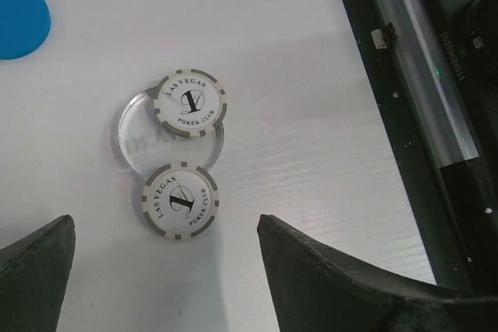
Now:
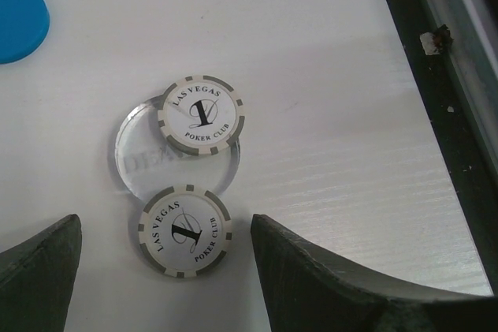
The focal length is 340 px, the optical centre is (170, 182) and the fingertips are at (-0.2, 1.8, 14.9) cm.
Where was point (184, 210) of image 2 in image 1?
[179, 183]
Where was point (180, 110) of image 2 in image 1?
[172, 99]
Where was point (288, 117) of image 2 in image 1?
[263, 103]
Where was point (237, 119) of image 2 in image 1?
[221, 106]
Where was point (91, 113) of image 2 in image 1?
[94, 102]
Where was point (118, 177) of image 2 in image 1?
[122, 157]
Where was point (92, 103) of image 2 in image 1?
[94, 94]
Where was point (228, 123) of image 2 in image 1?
[214, 110]
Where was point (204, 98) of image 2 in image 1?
[192, 88]
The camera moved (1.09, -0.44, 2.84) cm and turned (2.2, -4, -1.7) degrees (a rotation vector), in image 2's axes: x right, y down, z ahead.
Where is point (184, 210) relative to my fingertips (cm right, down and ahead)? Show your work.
Same point in image 1: (179, 183)
Lens distortion: small
Without the rotation = (179, 183) rotated by (-2.2, 4, 1.7) degrees = (203, 197)
Parallax in x = 203 - 184 = 19 px
Pixels from centre = 203 - 170 = 33 px
Depth = (focal length * move right - pixels from centre * move ahead) / parallax = (340 * 1.09 - 33 * 2.84) / 19 = (370.6 - 93.72) / 19 = 276.88 / 19 = 14.6 cm
Right of the camera = (x - centre x) * depth / focal length = (184 - 170) * 14.6 / 340 = 0.6 cm
Down from the camera = (y - centre y) * depth / focal length = (210 - 182) * 14.6 / 340 = 1.2 cm
From the fingertips = (right, down, depth) - fingertips = (0.6, 1.2, 14.6) - (-0.2, 1.8, 14.9) = (0.8, -0.6, -0.3) cm
Would closing now pinch that exact spot? yes
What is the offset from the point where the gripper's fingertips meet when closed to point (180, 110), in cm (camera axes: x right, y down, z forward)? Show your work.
Same point in image 1: (172, 99)
Lens distortion: small
Without the rotation = (172, 99) rotated by (-2.2, 4, 1.7) degrees = (198, 113)
Parallax in x = 198 - 180 = 18 px
Pixels from centre = 198 - 170 = 28 px
Depth = (focal length * move right - pixels from centre * move ahead) / parallax = (340 * 1.09 - 28 * 2.84) / 18 = (370.6 - 79.52) / 18 = 291.08 / 18 = 16.2 cm
Right of the camera = (x - centre x) * depth / focal length = (180 - 170) * 16.2 / 340 = 0.5 cm
Down from the camera = (y - centre y) * depth / focal length = (110 - 182) * 16.2 / 340 = -3.4 cm
From the fingertips = (right, down, depth) - fingertips = (0.5, -3.4, 16.2) - (-0.2, 1.8, 14.9) = (0.7, -5.2, 1.3) cm
Would closing now pinch that exact spot? no
